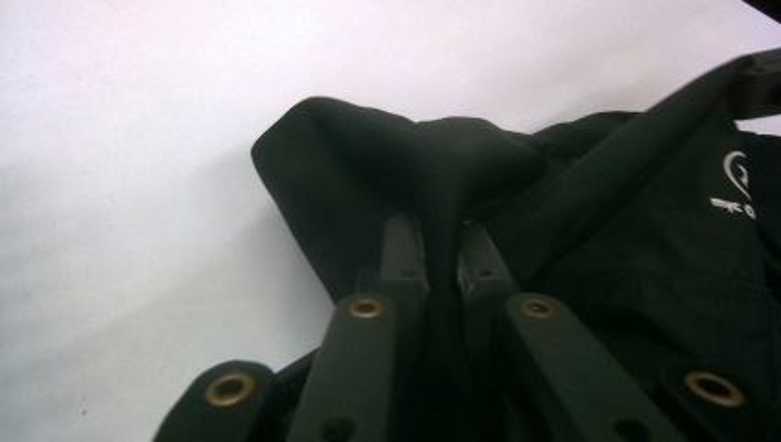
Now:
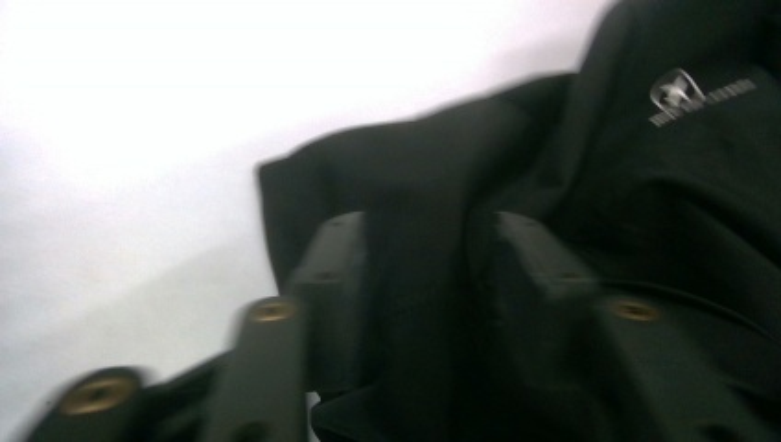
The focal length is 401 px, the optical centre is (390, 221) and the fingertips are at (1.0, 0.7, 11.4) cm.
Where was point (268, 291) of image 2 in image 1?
[276, 306]
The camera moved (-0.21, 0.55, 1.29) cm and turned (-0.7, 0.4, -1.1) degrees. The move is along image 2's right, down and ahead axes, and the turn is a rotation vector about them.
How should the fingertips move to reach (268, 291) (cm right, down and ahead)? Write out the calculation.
In image 1: (276, 306)
Lens distortion: small
With the camera's turn undone = (276, 306) rotated by (0.7, -0.4, 1.1) degrees = (272, 299)
Parallax in y = 299 - 291 = 8 px, too small to triangulate
Depth ≈ 15.0 cm
Right of the camera = (x - centre x) × depth / focal length = (268 - 390) × 15.0 / 401 = -4.6 cm
Down from the camera = (y - centre y) × depth / focal length = (291 - 221) × 15.0 / 401 = 2.6 cm
Offset = (right, down, depth) - fingertips = (-4.6, 2.6, 15.0) - (1.0, 0.7, 11.4) = (-5.6, 1.9, 3.6) cm
Would the fingertips close on that exact spot? no
